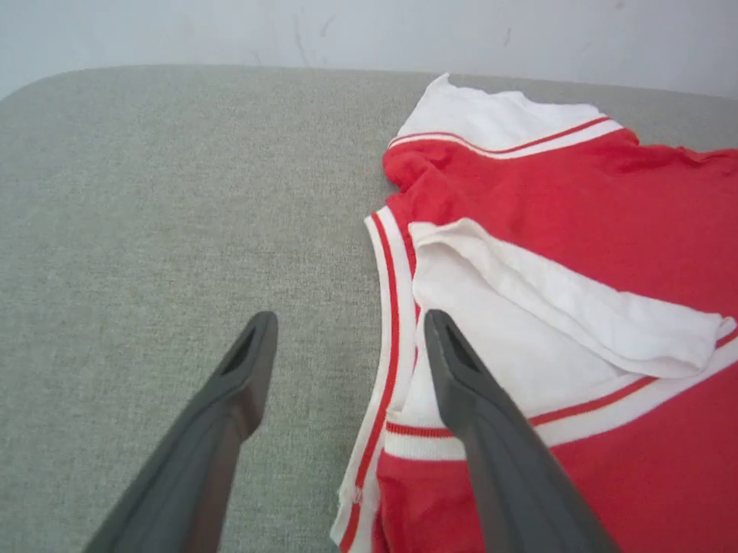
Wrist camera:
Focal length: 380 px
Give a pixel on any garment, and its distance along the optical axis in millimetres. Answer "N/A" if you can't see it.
(645, 230), 213 mm
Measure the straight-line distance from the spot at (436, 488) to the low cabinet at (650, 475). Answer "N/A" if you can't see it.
N/A
